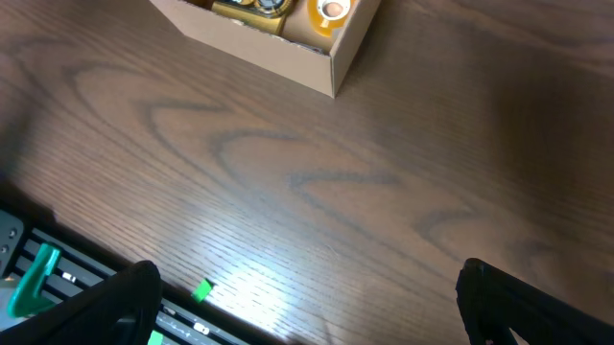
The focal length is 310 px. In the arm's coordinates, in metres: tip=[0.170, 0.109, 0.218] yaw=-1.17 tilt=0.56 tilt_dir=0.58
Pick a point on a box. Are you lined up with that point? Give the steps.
Box: at (317, 68)
Spot straight below the gripper: (328, 231)
Offset right in the picture ~ -0.007 m
Offset up in the picture ~ 0.144 m
Picture right, in the arm's axes = (cos(yaw), sin(yaw)) = (cos(-1.17), sin(-1.17)) = (0.390, -0.921)
Picture up, in the arm's axes = (-sin(yaw), cos(yaw)) = (0.921, 0.390)
Move = offset right * picture right + offset up * picture up = -0.007 * (0.390, -0.921) + 0.144 * (0.921, 0.390) = (0.130, 0.063) m
Goal = tip + move = (0.170, 0.109) + (0.130, 0.063) = (0.300, 0.172) m
Length of the move = sqrt(0.130**2 + 0.063**2) = 0.144 m
Lined up (within 0.02 m)? 0.144 >= 0.02, so no
